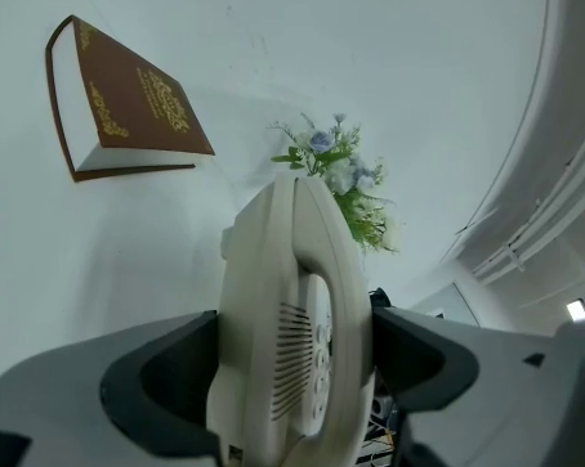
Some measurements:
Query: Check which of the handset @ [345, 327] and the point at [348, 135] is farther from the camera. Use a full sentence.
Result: Of the two, the handset @ [345, 327] and the point at [348, 135], the farther is the point at [348, 135].
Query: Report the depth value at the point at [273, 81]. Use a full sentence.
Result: Relative to the camera, the point at [273, 81] sits at a depth of 30.3 cm.
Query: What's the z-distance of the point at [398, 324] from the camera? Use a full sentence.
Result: The camera sees the point at [398, 324] at a depth of 8.4 cm.
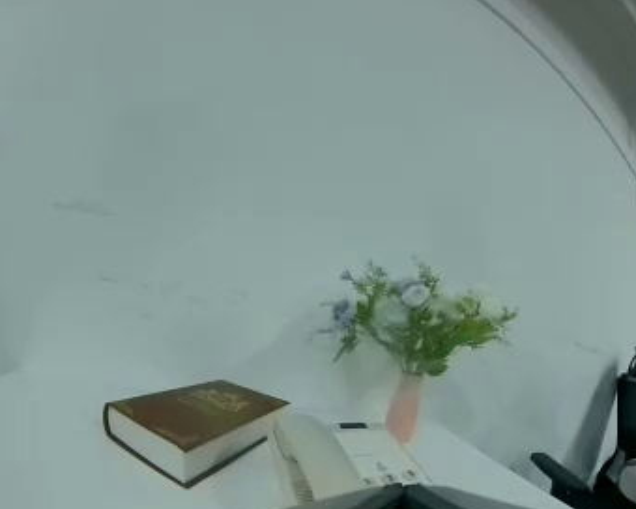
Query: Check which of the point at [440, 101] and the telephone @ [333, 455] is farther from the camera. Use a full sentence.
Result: Of the two, the point at [440, 101] and the telephone @ [333, 455], the farther is the point at [440, 101].
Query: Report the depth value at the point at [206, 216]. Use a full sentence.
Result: Relative to the camera, the point at [206, 216] sits at a depth of 54.2 cm.
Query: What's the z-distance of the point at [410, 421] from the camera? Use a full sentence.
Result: The camera sees the point at [410, 421] at a depth of 42.0 cm.
